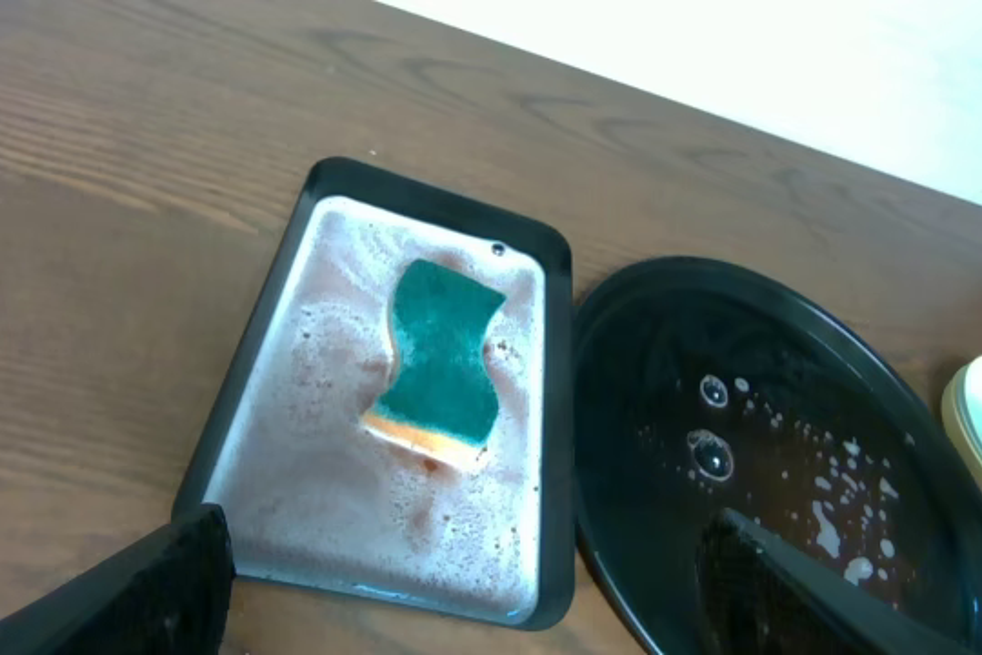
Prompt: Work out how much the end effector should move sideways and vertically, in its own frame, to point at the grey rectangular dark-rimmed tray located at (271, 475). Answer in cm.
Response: 9.9 cm to the left and 12.5 cm down

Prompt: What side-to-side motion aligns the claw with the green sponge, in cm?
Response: 1.3 cm to the left

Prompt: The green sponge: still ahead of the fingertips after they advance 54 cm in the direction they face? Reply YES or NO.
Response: NO

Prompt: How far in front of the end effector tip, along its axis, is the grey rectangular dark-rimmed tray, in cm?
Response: 16.3 cm

